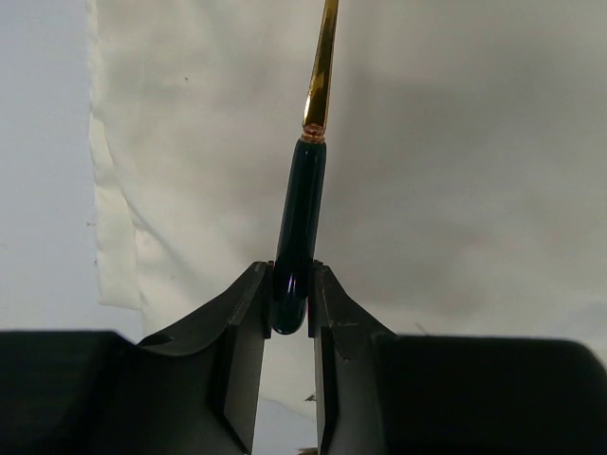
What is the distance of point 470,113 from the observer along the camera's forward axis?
146 millimetres

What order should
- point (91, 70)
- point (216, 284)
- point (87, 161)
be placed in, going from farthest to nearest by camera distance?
point (216, 284) > point (87, 161) > point (91, 70)

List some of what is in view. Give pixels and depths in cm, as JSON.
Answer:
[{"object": "gold utensil", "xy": [302, 209], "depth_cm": 13.1}]

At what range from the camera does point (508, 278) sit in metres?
0.19

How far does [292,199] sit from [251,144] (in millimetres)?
43

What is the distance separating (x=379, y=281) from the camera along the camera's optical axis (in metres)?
0.19

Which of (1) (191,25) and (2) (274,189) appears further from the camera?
(2) (274,189)

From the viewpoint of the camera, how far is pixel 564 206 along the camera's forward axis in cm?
16.4

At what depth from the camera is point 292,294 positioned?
14.6 centimetres

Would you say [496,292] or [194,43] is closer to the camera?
[194,43]

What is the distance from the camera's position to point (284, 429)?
290 millimetres

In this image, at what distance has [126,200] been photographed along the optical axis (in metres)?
0.18

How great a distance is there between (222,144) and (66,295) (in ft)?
0.49

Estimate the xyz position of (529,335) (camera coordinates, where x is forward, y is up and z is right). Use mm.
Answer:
(205, -58, 126)

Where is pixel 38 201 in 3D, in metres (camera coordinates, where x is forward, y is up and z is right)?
(0.189, 0.015, -0.136)

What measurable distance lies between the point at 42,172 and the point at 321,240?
140 millimetres

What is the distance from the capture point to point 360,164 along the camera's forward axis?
16.1 centimetres

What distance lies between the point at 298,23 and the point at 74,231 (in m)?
0.16
